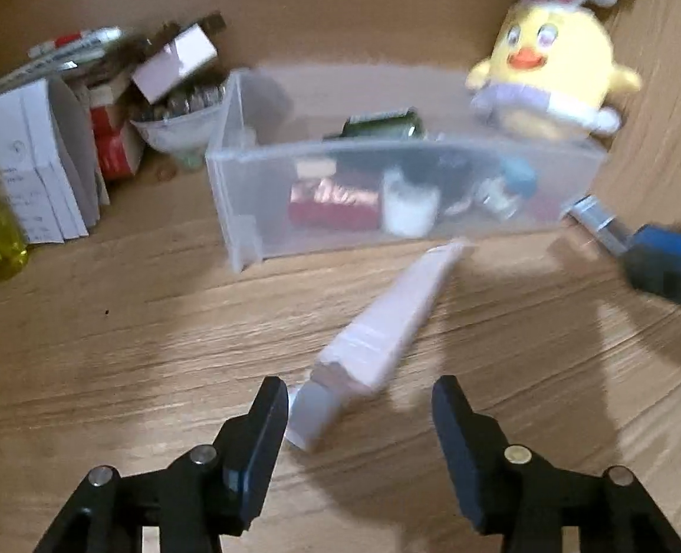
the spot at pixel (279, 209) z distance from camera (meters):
0.19
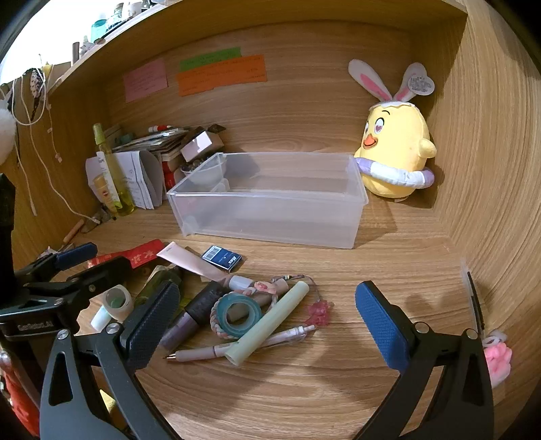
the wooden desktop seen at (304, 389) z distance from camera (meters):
0.13
